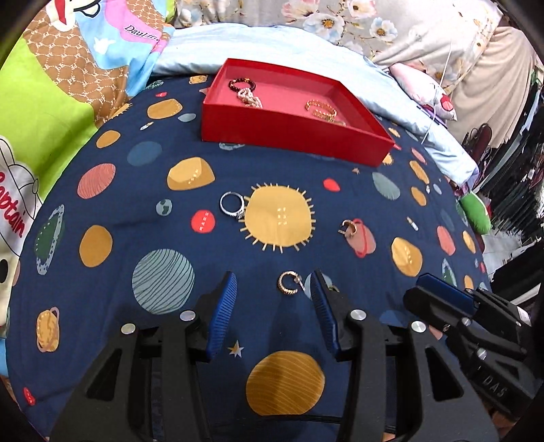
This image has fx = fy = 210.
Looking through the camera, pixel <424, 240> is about 212 mm away.
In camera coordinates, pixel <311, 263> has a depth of 163 mm.
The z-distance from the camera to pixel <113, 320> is 99 mm.
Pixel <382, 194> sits 235 mm from the camera.
